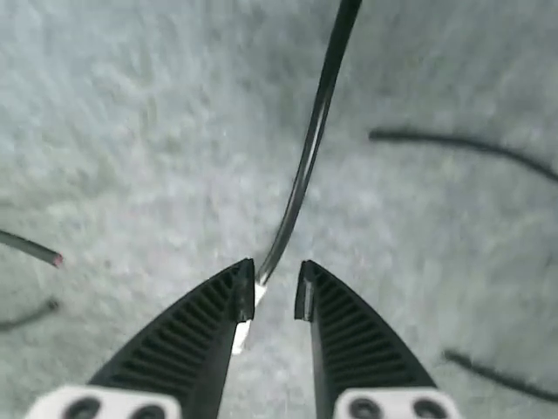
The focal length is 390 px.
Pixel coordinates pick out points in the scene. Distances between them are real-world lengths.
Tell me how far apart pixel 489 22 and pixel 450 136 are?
0.038 metres

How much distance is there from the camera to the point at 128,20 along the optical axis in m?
0.134

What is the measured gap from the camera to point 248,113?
146mm

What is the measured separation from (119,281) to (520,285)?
18.0cm

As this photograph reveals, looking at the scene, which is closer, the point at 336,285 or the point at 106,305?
the point at 336,285

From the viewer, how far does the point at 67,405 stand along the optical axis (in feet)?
0.234

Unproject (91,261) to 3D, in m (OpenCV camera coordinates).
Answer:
(-0.083, 0.025, 0.181)

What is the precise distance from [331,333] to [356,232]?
7.4 centimetres

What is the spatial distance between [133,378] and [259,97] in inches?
3.91

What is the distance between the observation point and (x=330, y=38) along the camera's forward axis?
0.435 feet

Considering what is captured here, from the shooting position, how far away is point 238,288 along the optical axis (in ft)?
0.385

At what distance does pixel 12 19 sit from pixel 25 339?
156mm

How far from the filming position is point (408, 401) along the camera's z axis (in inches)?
2.94

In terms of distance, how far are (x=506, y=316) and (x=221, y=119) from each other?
0.155 meters

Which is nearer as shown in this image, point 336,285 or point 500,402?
point 336,285

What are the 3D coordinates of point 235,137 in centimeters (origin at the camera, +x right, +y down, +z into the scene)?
(-1.5, -2.6, 15.0)

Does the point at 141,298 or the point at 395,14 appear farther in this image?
the point at 141,298

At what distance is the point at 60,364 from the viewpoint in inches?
8.46

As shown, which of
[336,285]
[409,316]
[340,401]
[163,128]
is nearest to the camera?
[340,401]

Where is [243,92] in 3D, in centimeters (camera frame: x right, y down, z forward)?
(-1.1, -4.1, 14.3)

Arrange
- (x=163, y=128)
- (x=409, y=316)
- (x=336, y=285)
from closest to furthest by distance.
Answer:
(x=336, y=285)
(x=163, y=128)
(x=409, y=316)

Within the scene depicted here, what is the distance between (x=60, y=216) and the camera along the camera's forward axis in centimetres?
17.0

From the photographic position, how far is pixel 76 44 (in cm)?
13.9
